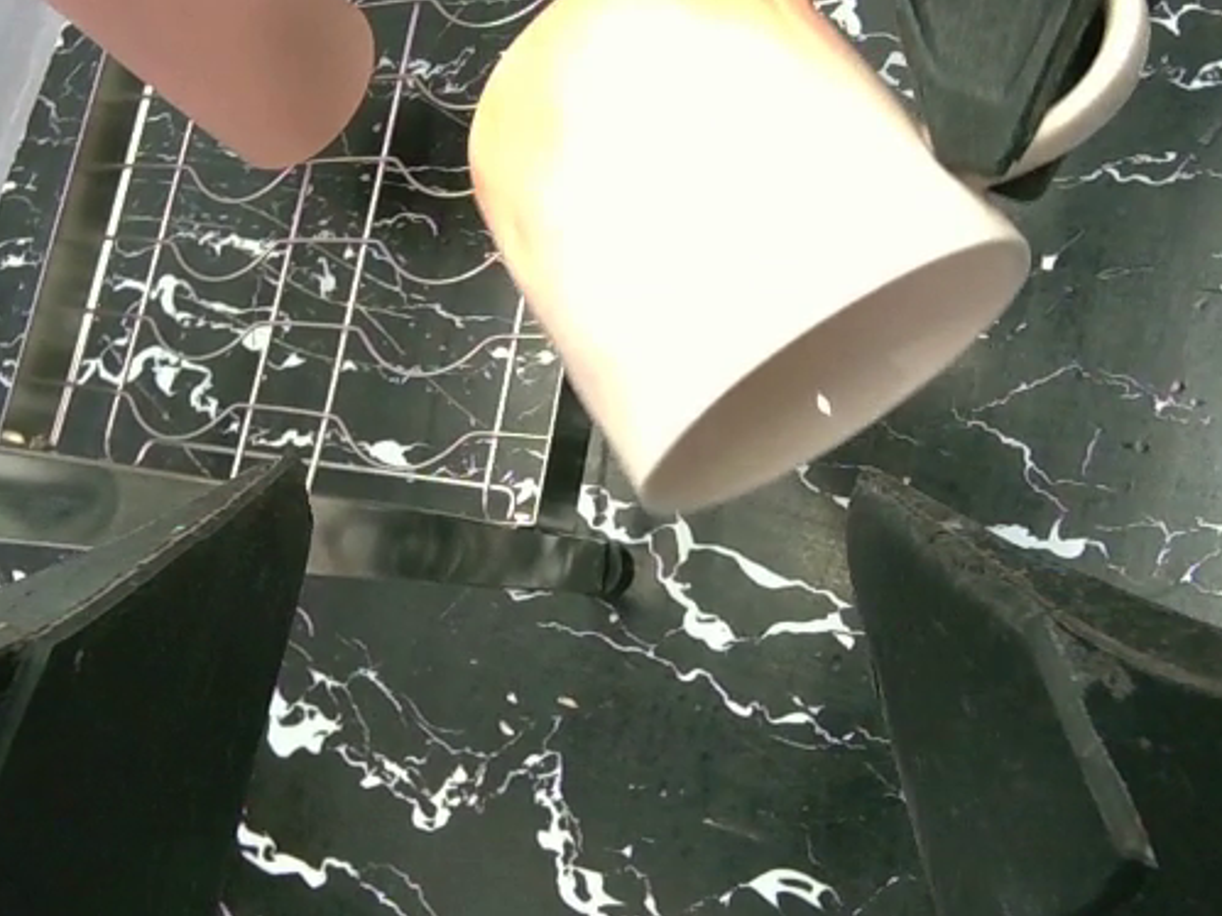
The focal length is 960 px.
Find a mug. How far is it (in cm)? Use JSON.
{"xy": [745, 255], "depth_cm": 15.6}
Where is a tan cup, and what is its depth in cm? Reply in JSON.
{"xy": [202, 11], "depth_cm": 35.0}
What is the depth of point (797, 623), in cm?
34.1
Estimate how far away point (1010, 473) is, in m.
0.324
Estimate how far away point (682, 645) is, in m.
0.357
